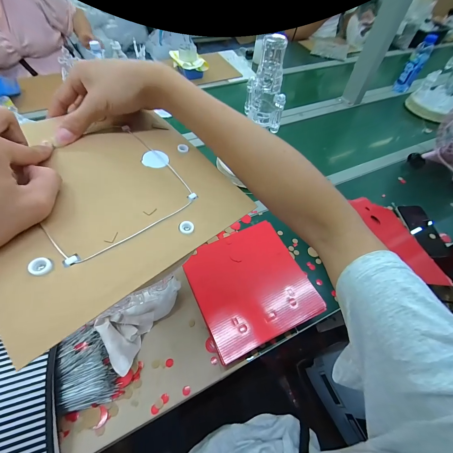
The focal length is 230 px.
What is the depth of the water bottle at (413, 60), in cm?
109.1
